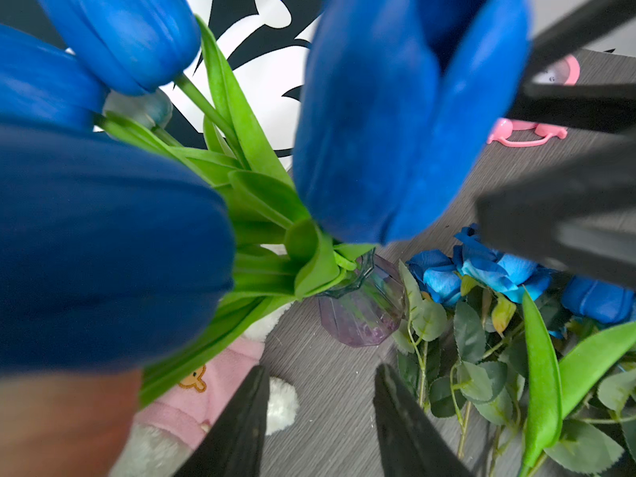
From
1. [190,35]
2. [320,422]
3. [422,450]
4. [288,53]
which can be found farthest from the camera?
[288,53]

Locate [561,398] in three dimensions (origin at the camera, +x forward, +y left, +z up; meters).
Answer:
(0.186, -0.166, -0.102)

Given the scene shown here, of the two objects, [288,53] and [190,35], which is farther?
[288,53]

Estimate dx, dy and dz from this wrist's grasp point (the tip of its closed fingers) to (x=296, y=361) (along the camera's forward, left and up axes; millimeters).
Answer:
(216, 24, -86)

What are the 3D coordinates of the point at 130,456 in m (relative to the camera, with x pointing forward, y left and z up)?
(0.225, 0.154, -0.168)

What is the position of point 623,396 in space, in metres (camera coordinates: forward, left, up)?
(0.186, -0.209, -0.101)

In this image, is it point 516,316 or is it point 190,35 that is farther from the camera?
point 516,316

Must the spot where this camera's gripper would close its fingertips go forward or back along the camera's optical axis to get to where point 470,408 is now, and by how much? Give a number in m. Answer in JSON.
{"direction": "forward", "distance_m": 0.129}

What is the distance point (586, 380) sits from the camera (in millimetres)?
183

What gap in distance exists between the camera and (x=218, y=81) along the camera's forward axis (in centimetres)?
11.3

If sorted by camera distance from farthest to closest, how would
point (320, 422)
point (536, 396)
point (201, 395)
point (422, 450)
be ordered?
1. point (320, 422)
2. point (201, 395)
3. point (536, 396)
4. point (422, 450)

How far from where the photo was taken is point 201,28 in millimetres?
100

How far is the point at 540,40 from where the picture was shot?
81 mm

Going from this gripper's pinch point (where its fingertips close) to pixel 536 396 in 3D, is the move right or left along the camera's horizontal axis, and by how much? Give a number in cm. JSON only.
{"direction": "right", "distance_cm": 15.3}

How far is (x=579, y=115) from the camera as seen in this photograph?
91mm

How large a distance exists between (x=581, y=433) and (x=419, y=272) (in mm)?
146

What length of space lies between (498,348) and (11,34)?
32.0 centimetres

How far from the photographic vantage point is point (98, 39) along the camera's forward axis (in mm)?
78

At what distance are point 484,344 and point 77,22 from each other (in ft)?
0.95

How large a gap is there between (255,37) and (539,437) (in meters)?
0.47

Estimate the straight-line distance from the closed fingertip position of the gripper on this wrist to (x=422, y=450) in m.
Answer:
0.04

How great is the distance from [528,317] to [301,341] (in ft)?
0.72

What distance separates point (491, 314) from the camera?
0.22 metres

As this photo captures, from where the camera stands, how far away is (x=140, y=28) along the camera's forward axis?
77 mm

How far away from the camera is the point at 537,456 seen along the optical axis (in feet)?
0.63

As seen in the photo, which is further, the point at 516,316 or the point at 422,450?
the point at 516,316

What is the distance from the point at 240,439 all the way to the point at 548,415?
225 mm
